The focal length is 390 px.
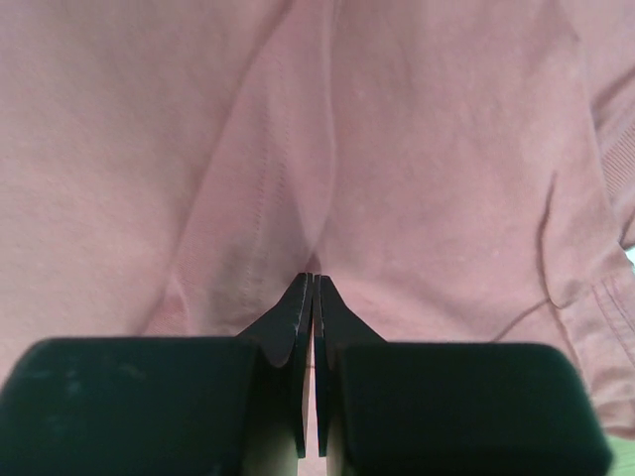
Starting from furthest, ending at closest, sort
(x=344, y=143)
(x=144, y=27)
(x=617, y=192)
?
(x=617, y=192) > (x=344, y=143) > (x=144, y=27)

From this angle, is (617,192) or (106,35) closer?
(106,35)

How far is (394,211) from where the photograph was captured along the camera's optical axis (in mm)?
148

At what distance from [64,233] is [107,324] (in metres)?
0.04

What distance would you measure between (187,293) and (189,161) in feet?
0.17

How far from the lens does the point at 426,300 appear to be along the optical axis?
173 millimetres

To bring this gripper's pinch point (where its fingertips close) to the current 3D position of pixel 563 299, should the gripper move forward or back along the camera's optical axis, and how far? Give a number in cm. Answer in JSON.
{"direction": "forward", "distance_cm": 2.4}

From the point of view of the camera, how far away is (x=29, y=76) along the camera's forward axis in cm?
11.2

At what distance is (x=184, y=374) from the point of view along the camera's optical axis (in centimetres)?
3.3

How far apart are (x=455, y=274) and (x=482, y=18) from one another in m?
0.10

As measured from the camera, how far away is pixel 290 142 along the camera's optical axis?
0.13 m

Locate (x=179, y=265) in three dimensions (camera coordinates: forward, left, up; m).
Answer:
(0.144, 0.052, -0.010)

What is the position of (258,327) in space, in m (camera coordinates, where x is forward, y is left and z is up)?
(0.091, 0.014, -0.021)

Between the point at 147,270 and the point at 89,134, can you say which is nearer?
the point at 89,134

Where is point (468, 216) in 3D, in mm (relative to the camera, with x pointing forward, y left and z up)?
(152, -59, 8)

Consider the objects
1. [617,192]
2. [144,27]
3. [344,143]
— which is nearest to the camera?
[144,27]

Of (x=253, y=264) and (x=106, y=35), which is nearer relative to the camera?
(x=106, y=35)

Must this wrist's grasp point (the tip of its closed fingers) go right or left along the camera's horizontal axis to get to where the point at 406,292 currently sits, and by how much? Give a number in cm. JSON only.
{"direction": "right", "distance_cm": 4.1}

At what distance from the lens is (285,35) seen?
0.371ft

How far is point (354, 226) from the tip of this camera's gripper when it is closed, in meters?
0.03

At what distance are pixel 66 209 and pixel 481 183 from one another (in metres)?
0.15

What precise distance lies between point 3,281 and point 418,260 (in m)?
0.16

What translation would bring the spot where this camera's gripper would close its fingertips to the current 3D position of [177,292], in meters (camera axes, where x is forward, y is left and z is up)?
(0.002, 0.053, -0.003)

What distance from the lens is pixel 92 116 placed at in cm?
12.0

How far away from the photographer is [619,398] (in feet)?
0.63

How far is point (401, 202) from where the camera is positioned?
14.6cm

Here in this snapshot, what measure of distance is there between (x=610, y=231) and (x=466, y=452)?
0.573ft
